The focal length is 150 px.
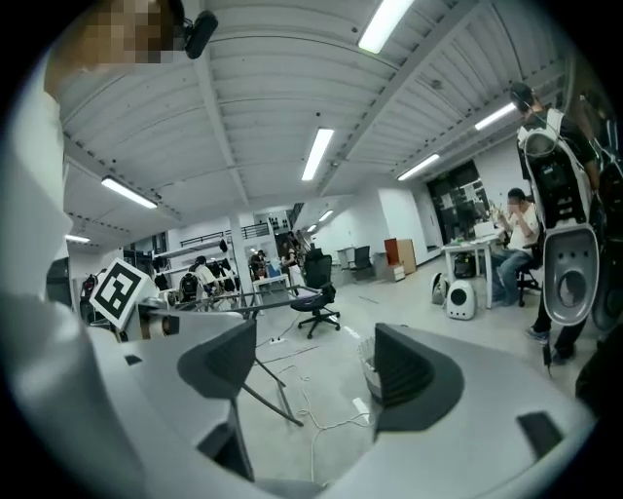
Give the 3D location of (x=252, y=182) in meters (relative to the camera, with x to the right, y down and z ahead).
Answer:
(-1.380, -1.512, 2.920)

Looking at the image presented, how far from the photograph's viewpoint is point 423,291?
2102 millimetres

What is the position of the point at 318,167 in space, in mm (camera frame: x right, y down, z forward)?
(80, -1841, 2949)

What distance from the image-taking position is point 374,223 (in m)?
3.99

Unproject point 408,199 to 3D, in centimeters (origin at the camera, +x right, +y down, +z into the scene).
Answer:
(281.6, -157.1, 386.3)

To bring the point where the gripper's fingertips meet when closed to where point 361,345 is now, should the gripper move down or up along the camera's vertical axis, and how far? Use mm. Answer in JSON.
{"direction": "down", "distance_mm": 548}

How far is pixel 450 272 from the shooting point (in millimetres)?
1425

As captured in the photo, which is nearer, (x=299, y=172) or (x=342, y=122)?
(x=342, y=122)

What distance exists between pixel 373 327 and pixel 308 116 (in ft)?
9.49

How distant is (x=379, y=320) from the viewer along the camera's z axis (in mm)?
1745

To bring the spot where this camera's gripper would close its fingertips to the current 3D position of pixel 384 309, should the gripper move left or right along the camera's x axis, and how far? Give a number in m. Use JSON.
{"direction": "right", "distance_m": 1.053}

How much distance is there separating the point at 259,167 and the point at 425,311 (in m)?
3.54

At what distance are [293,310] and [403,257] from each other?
2.91m

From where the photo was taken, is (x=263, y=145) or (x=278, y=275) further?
(x=278, y=275)

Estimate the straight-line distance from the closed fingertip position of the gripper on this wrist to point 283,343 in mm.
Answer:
2013

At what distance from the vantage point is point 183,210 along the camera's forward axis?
2.94 meters

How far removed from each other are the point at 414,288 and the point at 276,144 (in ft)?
11.28

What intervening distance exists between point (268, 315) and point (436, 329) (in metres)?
2.97

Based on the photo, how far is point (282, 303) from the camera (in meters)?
0.69

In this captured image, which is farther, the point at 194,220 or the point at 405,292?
the point at 194,220

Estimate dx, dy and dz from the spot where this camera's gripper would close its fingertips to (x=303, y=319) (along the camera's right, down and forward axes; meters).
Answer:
(-0.199, 1.118, 2.281)

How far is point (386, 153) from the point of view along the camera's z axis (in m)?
2.74

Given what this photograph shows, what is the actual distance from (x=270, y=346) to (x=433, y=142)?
4911mm

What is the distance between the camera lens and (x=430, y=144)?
7.721ft

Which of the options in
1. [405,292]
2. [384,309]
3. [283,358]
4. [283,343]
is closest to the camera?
[283,358]

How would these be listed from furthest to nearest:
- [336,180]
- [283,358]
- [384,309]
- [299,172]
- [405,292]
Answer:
[336,180], [299,172], [405,292], [384,309], [283,358]

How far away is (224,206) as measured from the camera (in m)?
3.40
